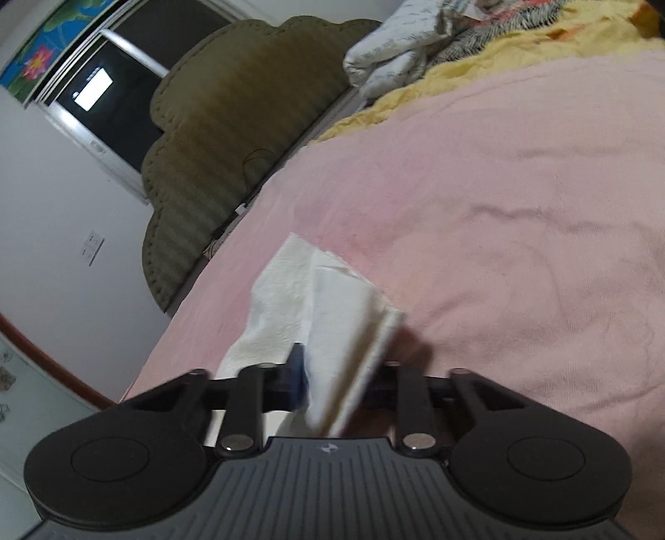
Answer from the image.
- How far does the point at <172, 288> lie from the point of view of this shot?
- Depth: 1344mm.
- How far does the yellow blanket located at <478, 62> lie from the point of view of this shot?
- Depth: 286mm.
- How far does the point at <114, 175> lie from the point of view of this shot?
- Depth: 1151mm.
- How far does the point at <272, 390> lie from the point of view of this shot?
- Depth: 90mm.
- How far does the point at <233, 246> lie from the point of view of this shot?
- Depth: 582mm.
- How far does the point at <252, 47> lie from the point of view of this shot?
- Depth: 1081mm.
